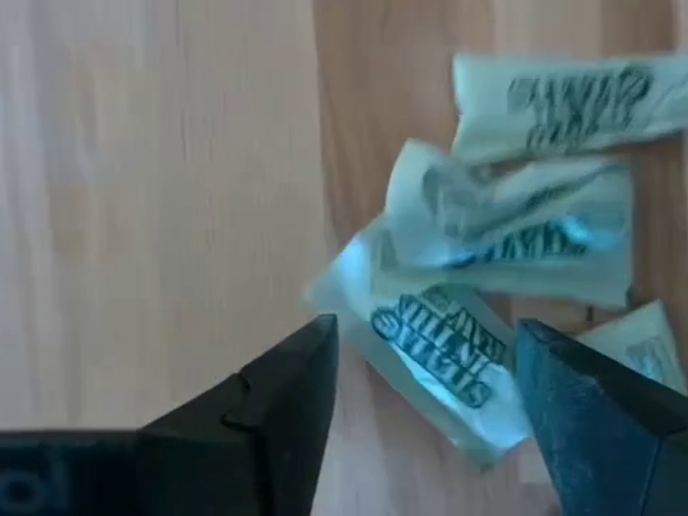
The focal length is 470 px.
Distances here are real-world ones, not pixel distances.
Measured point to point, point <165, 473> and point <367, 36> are 0.104 m apart.
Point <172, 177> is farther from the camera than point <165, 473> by 0.078 m.
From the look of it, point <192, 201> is 0.117 m from the camera.
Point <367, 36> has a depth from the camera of 0.112 m.
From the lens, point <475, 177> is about 0.103 m away.
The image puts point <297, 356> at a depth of 0.082 m.
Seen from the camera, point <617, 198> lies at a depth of 0.097 m.
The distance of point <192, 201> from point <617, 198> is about 0.099 m.
